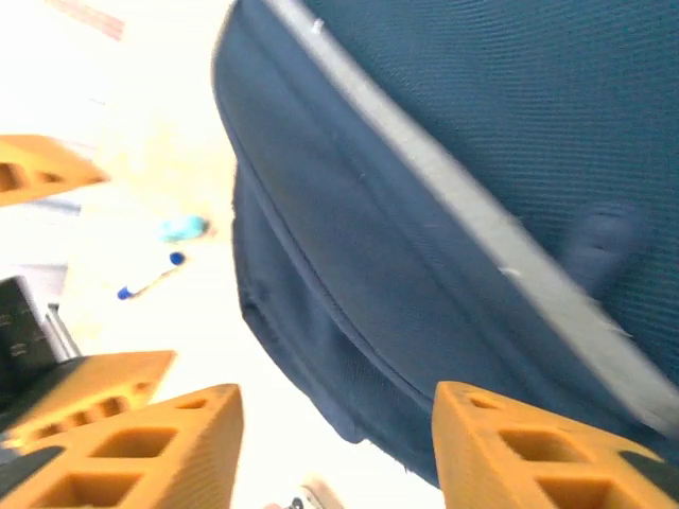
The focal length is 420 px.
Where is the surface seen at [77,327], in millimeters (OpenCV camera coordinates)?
(-382, 111, 611)

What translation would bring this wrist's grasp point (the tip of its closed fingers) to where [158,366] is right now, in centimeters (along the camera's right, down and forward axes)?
(-8.0, 1.7, 9.0)

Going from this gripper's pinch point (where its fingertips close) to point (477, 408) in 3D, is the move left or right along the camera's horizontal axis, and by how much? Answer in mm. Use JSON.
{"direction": "right", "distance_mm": 25}

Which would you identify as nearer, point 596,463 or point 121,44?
point 596,463

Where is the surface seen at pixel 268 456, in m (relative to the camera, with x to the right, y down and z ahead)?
(-0.050, 0.149, 0.304)

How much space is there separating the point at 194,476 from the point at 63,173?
0.140 metres

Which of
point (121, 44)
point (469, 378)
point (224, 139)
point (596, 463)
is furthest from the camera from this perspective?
point (121, 44)

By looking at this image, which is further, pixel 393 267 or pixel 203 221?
pixel 203 221

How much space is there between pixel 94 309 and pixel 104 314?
39mm

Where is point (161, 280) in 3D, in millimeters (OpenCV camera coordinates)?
(-187, 30, 445)

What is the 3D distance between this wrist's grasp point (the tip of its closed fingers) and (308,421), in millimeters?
205

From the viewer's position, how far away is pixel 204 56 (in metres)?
0.439

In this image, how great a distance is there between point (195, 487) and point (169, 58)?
21.22 inches

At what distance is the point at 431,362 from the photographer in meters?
0.153

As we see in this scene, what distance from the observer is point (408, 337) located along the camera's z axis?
158 millimetres

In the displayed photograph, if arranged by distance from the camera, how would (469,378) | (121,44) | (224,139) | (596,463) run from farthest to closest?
(121,44), (224,139), (469,378), (596,463)

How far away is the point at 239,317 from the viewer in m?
0.346

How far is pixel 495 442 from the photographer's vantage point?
0.217 feet

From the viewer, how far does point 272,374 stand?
0.310 metres

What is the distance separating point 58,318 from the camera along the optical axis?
68.5 centimetres

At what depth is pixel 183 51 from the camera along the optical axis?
0.476m

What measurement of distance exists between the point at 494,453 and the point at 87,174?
0.168 m

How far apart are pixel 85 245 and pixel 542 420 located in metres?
0.692

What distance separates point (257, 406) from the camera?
31.9 centimetres

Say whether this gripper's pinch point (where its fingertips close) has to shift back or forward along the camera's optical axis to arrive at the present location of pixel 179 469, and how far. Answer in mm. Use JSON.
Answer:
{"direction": "back", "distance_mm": 33}

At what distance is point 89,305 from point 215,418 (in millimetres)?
607

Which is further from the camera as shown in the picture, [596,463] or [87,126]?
[87,126]
